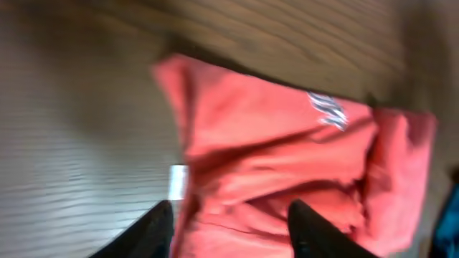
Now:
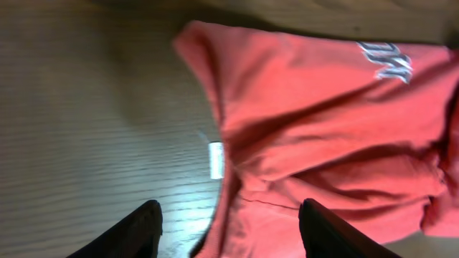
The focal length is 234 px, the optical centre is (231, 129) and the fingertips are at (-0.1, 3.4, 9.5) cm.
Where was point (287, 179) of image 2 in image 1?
[240, 205]
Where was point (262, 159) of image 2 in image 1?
[222, 184]
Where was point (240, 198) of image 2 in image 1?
[196, 220]
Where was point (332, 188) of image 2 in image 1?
[277, 215]
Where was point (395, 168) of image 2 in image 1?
[328, 199]
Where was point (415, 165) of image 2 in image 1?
[342, 198]
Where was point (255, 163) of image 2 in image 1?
[215, 188]
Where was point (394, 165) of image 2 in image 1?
[327, 197]
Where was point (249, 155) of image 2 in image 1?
[210, 179]
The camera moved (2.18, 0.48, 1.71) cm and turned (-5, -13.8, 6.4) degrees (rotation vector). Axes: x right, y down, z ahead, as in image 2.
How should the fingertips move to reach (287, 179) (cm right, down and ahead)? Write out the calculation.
In image 1: (240, 205)
Lens distortion: small
Without the rotation = (240, 205) rotated by (5, 13.8, -6.4) degrees = (305, 181)
Disparity in x = 305 - 287 = 18 px
Pixels from centre = 305 - 231 = 74 px
Depth = (focal length * move right - pixels from centre * move ahead) / disparity = (234 * 2.18 - 74 * 1.71) / 18 = (510.12 - 126.54) / 18 = 383.58 / 18 = 21.3 cm
Right of the camera = (x - centre x) * depth / focal length = (287 - 231) * 21.3 / 234 = 5.1 cm
Down from the camera = (y - centre y) * depth / focal length = (179 - 129) * 21.3 / 234 = 4.6 cm
From the fingertips = (right, down, depth) - fingertips = (5.1, 4.6, 21.3) - (-0.1, 3.4, 9.5) = (5.2, 1.2, 11.8) cm
Between the fingers? no
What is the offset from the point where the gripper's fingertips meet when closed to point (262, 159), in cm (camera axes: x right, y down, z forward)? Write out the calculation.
In image 1: (222, 184)
Lens distortion: small
Without the rotation = (222, 184) rotated by (5, 13.8, -6.4) degrees = (284, 161)
Disparity in x = 284 - 262 = 22 px
Pixels from centre = 284 - 231 = 53 px
Depth = (focal length * move right - pixels from centre * move ahead) / disparity = (234 * 2.18 - 53 * 1.71) / 22 = (510.12 - 90.63) / 22 = 419.49 / 22 = 19.1 cm
Right of the camera = (x - centre x) * depth / focal length = (262 - 231) * 19.1 / 234 = 2.5 cm
Down from the camera = (y - centre y) * depth / focal length = (159 - 129) * 19.1 / 234 = 2.4 cm
From the fingertips = (right, down, depth) - fingertips = (2.5, 2.4, 19.1) - (-0.1, 3.4, 9.5) = (2.6, -1.0, 9.6) cm
Between the fingers? no
